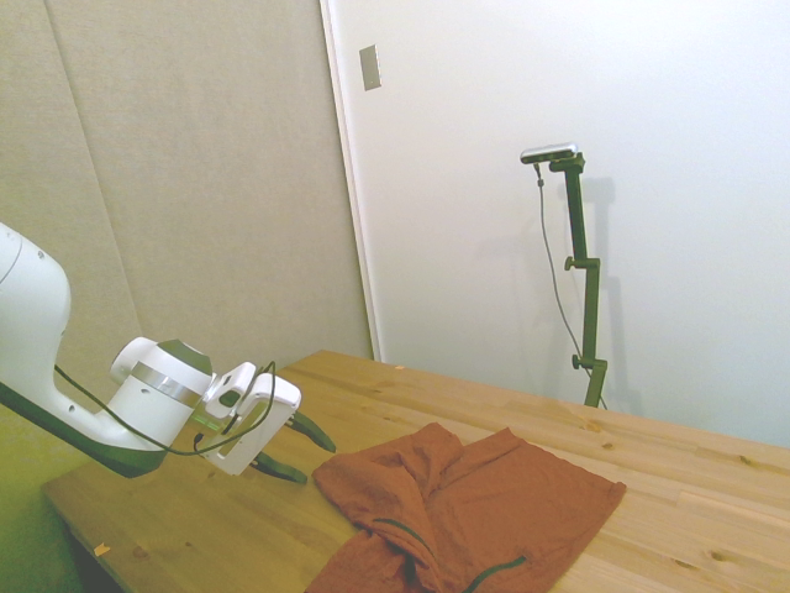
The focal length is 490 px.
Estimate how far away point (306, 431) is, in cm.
77.2
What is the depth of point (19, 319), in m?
0.461
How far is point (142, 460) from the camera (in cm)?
60.5
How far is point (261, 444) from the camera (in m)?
0.777
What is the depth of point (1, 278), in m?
0.438
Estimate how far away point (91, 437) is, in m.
0.565
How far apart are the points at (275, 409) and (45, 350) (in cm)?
32.7
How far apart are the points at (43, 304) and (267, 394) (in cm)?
32.3
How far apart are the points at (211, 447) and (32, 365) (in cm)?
34.7
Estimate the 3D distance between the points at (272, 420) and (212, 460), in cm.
13.6
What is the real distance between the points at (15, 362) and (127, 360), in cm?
20.1
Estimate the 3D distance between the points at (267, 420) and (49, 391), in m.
0.306
